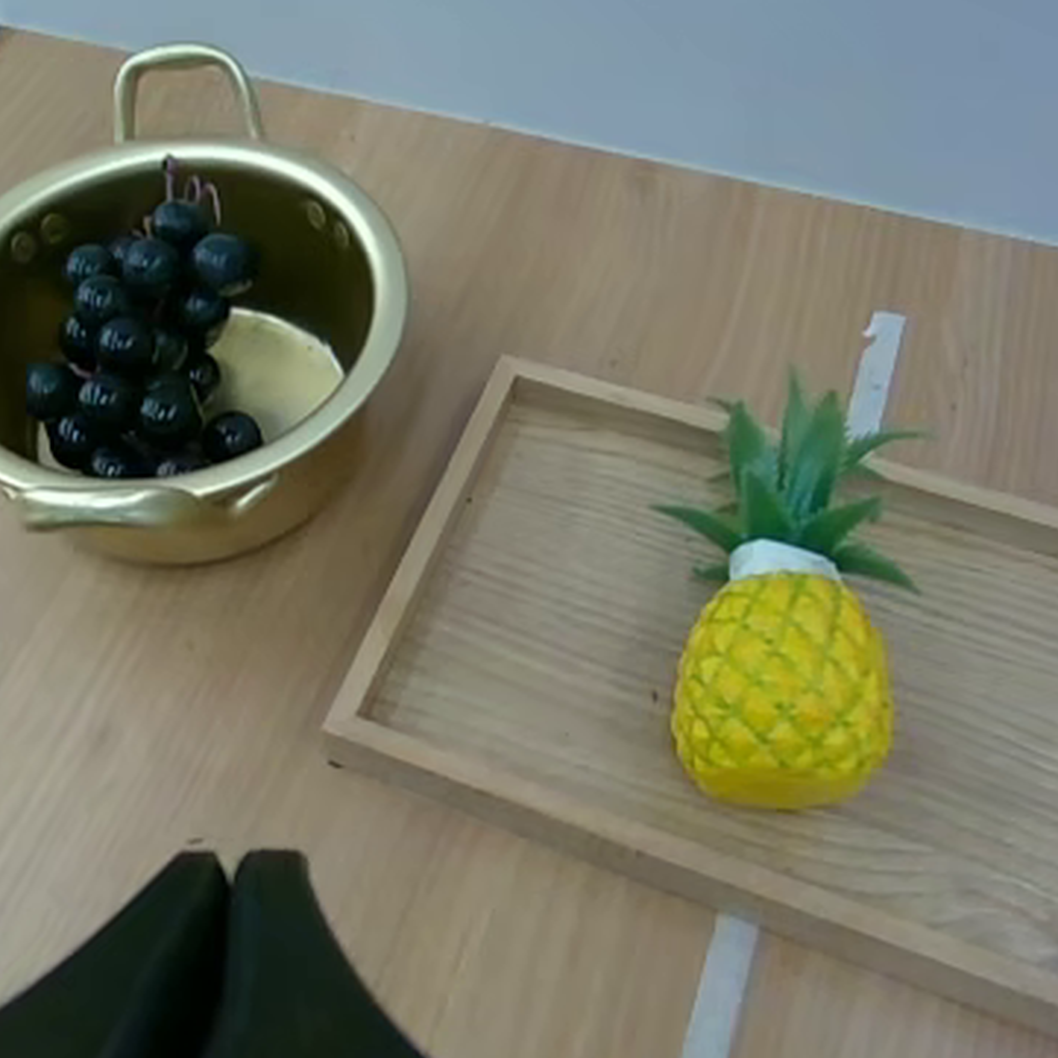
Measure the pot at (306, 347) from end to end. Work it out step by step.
Real span ≈ 16.0 cm
Opposite edges: (22, 184), (330, 493)
Span in the image = √((330 − 22)² + (493 − 184)²) = 436 px
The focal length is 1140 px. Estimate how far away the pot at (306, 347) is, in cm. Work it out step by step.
Depth = focal length × real span / span in the image = 1140 × 16.0 / 436 = 41.8 cm
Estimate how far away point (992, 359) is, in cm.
42.4
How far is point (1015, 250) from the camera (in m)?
0.451
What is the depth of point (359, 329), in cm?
40.1
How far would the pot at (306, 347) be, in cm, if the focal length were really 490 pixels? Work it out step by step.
Depth = focal length × real span / span in the image = 490 × 16.0 / 436 = 18.0 cm
